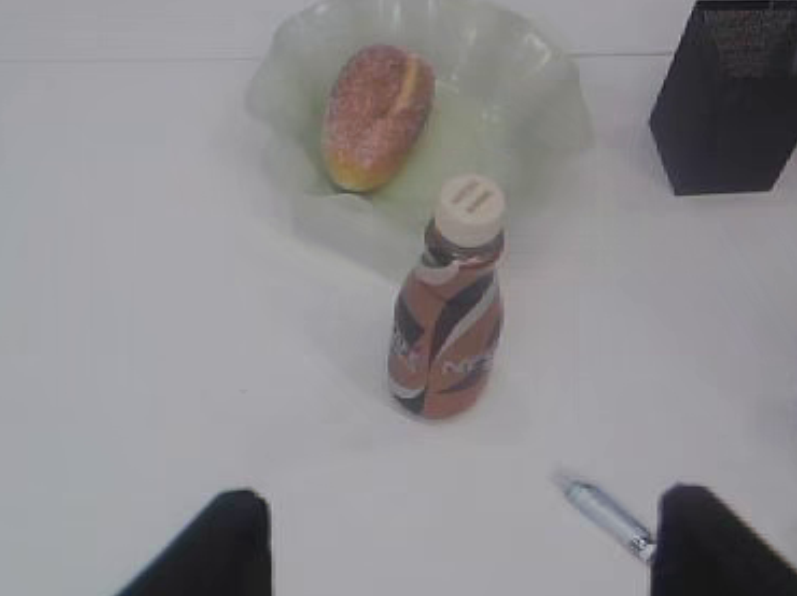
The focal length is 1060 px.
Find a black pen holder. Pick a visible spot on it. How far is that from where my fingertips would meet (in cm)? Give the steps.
Where the fingertips would meet: at (463, 565), depth ≈ 12.0 cm
Black pen holder: at (746, 84), depth ≈ 63.5 cm
Forward = object depth − fingertip depth = 63.5 − 12.0 = 51.5 cm
Right of the fingertips ≈ 17.9 cm
Down from the fingertips ≈ -15.2 cm
Straight-line distance = √(forward² + right² + down²) = √(51.5² + 17.9² + (-15.2)²) = 56.6 cm
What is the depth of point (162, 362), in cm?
60.2
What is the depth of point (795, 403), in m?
0.63
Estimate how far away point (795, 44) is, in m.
0.66
